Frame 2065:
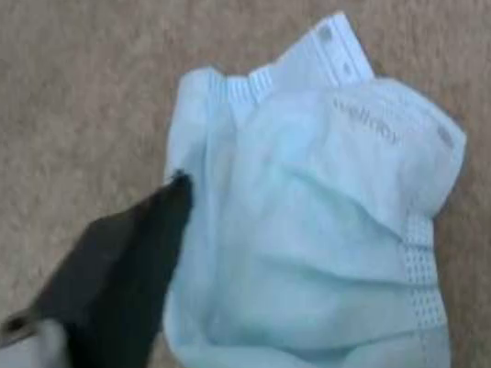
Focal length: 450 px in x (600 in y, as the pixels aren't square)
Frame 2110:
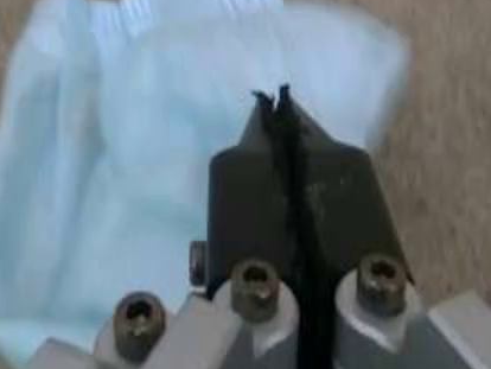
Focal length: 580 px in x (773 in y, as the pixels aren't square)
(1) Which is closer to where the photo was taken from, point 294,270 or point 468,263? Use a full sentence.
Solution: For point 294,270 versus point 468,263, closer to the camera is point 294,270.
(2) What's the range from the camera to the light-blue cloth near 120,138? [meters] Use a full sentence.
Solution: The scene depth at the light-blue cloth near 120,138 is 0.151 metres.
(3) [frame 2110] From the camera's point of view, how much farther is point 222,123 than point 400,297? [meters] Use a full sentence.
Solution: Behind point 400,297, at a greater camera distance, sits point 222,123, by 0.053 metres.
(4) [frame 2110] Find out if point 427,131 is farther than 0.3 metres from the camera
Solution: Nope.
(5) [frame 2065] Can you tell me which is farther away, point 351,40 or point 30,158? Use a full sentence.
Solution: Seen from the camera, of point 351,40 and point 30,158 the further one is point 30,158.
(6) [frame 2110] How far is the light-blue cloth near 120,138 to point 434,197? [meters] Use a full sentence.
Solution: The light-blue cloth near 120,138 and point 434,197 sit about 0.080 metres from each other.
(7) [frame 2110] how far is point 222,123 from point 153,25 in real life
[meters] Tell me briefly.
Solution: The distance of point 153,25 from point 222,123 is about 0.034 metres.
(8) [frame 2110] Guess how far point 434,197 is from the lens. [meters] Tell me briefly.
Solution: Point 434,197 sits 0.141 metres from the camera.
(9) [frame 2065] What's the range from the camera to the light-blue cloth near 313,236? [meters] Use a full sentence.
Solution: The scene depth at the light-blue cloth near 313,236 is 0.136 metres.
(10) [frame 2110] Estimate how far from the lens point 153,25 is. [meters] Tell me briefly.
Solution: The picture puts point 153,25 at a depth of 0.161 metres.
